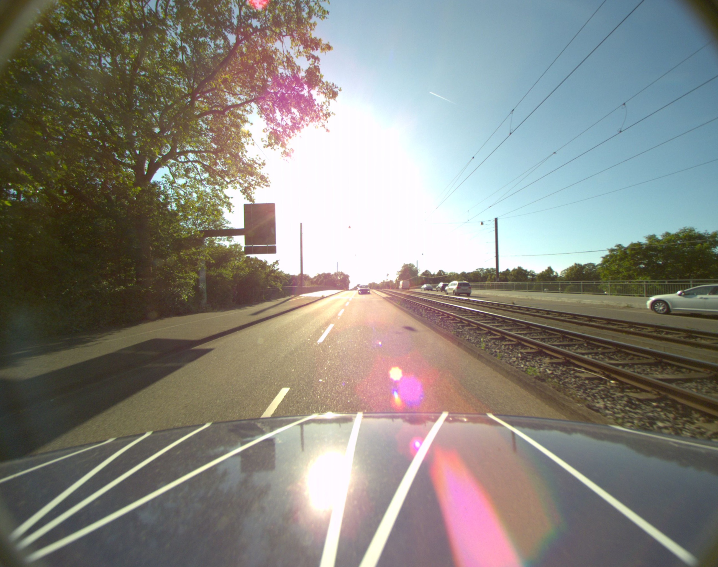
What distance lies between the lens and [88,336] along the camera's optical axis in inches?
308

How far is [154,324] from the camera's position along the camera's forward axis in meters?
9.99

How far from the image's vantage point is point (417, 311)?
12.9m

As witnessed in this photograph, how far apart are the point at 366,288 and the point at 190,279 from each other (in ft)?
94.2

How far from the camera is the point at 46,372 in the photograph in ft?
15.7

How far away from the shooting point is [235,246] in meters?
21.1

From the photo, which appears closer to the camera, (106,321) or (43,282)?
(43,282)

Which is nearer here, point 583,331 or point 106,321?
point 583,331

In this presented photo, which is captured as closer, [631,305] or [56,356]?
[56,356]

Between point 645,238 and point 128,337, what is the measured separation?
3810 centimetres

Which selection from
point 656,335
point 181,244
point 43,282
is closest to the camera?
point 656,335

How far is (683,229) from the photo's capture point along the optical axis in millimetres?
21519

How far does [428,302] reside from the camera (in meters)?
18.8

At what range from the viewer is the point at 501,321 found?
922 cm

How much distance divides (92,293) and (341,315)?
30.8ft

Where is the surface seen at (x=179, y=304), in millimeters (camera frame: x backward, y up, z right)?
(-12127, -883, -8706)

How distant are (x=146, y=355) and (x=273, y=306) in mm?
12229

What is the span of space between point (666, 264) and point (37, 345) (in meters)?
37.8

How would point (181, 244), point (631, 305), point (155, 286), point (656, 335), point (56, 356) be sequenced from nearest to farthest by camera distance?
point (56, 356) < point (656, 335) < point (155, 286) < point (181, 244) < point (631, 305)

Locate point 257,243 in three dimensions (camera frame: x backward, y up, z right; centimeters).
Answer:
(-1502, 253, -613)

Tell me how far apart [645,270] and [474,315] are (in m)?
21.3

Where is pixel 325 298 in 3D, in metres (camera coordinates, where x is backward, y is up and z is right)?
(-28.54, -1.40, -3.95)

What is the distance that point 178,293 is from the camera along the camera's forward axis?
11856mm
